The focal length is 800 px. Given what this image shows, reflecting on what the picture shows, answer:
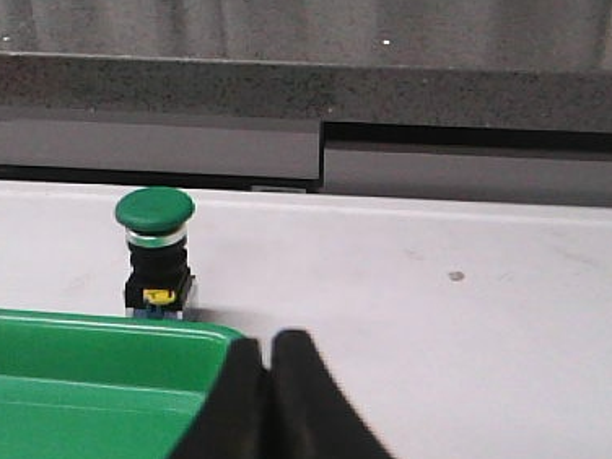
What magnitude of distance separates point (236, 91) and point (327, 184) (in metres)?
0.097

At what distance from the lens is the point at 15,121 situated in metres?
0.553

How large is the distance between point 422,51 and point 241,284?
7.77 inches

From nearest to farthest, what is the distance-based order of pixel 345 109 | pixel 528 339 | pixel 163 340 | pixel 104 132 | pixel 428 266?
pixel 163 340
pixel 528 339
pixel 428 266
pixel 345 109
pixel 104 132

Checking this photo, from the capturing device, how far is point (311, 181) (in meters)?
0.565

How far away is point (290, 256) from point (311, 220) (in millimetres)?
46

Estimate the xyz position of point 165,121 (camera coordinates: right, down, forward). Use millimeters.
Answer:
(-97, -75, 546)

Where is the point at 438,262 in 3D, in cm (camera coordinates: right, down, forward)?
(7.9, 2.0, 48.5)

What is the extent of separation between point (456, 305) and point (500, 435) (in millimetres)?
95

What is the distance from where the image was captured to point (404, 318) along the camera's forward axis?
43.8 centimetres

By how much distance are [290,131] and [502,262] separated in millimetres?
163

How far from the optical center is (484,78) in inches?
19.55

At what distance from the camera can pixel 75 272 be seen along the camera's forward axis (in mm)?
472

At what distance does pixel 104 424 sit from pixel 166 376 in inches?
1.39

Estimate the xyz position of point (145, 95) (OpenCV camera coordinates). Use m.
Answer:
(-0.106, -0.089, 0.523)

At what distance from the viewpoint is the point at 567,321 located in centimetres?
44.0

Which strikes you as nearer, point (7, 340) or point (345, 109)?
point (7, 340)

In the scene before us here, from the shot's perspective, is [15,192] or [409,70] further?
[15,192]

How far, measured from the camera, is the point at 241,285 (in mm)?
462

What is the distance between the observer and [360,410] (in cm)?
37.8

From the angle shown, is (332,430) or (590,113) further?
(590,113)

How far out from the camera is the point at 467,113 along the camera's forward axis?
50.9 centimetres

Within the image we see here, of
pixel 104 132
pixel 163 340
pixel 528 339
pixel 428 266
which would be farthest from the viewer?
pixel 104 132
